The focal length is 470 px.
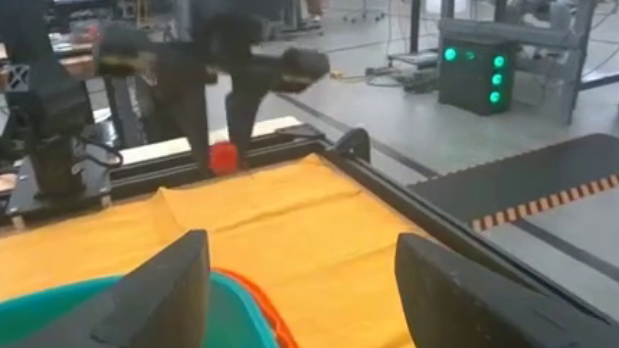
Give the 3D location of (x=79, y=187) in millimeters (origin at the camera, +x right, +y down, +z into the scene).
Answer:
(-291, 17, 568)

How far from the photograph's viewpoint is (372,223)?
516 mm

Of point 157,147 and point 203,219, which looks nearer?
point 203,219

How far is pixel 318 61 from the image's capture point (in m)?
0.392

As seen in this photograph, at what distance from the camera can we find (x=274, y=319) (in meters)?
0.256

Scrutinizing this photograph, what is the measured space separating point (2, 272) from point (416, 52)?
4.049m

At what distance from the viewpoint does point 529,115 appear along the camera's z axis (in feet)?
10.190

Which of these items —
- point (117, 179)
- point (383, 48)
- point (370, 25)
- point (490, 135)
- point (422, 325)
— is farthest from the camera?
point (370, 25)

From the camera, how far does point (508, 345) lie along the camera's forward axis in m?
0.070

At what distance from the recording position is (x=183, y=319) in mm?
83

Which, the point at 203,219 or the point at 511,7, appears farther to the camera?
the point at 511,7

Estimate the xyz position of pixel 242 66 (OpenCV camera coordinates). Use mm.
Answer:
(-53, -83, 363)

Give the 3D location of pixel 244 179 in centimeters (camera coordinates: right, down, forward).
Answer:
(-8.9, 0.7, 62.6)

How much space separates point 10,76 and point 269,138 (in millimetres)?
354

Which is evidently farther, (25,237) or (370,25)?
(370,25)

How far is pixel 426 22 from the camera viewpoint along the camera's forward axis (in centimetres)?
430.9

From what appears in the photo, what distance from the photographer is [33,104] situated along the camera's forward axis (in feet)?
1.638

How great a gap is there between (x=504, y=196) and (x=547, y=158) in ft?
1.653

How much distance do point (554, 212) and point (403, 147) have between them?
888 mm

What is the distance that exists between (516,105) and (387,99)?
0.840 m

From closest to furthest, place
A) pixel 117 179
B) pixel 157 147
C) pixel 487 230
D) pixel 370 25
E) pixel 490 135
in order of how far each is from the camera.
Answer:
pixel 117 179 < pixel 157 147 < pixel 487 230 < pixel 490 135 < pixel 370 25

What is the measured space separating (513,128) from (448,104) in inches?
23.75

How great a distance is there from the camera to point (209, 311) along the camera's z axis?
0.947 feet
